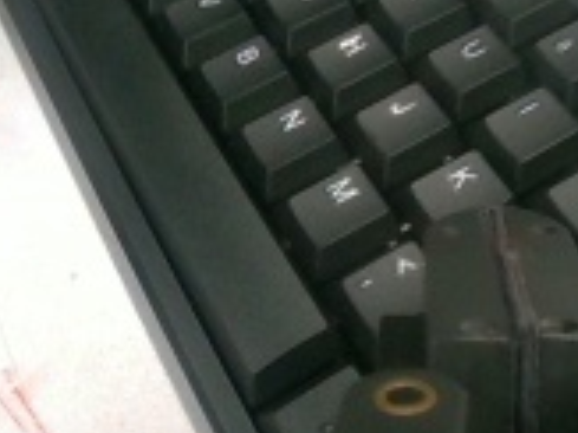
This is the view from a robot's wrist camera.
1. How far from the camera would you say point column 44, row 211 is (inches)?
6.6 inches
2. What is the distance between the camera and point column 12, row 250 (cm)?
16.5 centimetres
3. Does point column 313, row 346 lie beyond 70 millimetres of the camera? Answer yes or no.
yes
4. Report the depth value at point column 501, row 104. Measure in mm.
141 millimetres
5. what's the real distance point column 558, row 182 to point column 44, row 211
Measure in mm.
104 millimetres
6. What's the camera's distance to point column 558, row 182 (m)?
0.130 metres
